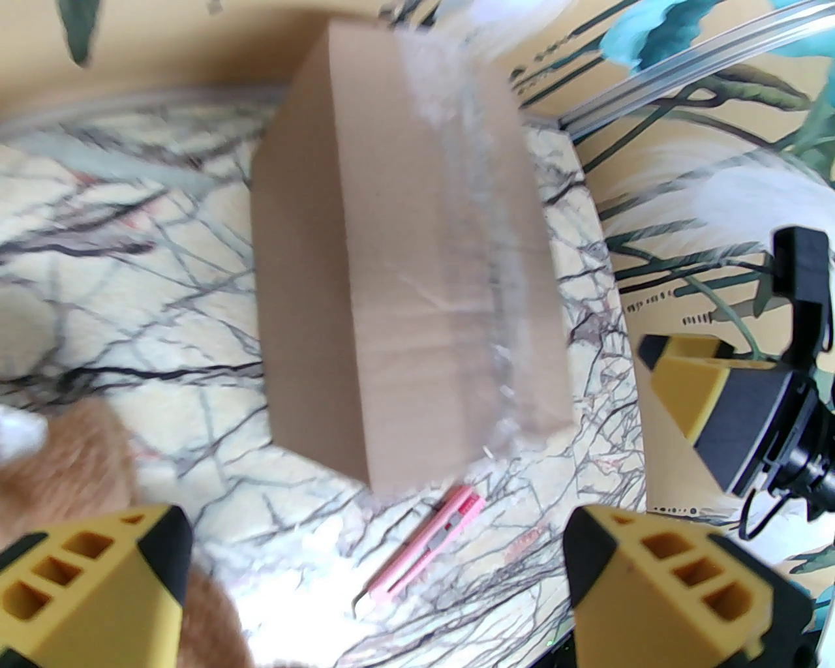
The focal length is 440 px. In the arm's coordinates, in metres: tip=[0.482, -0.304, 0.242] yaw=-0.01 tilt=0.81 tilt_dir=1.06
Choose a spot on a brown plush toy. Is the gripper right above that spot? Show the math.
Brown plush toy: at (82, 474)
Spot straight below the gripper: (213, 447)
Error right in the picture ≈ -0.080 m
Error up in the picture ≈ -0.008 m
Picture right, in the arm's axes = (cos(yaw), sin(yaw)) = (cos(-0.01), sin(-0.01)) = (1.000, -0.010)
Picture up, in the arm's axes = (-sin(yaw), cos(yaw)) = (0.010, 1.000)
Move = error right · picture right + error up · picture up = -0.080 · (1.000, -0.010) + (-0.008) · (0.010, 1.000) = (-0.080, -0.007) m
Goal = tip + move = (0.482, -0.304) + (-0.080, -0.007) = (0.402, -0.311) m
Distance to move = √((-0.080)² + (-0.007)²) = 0.080 m
Lined up (within 0.02 m)? 0.080 ≥ 0.02, so no
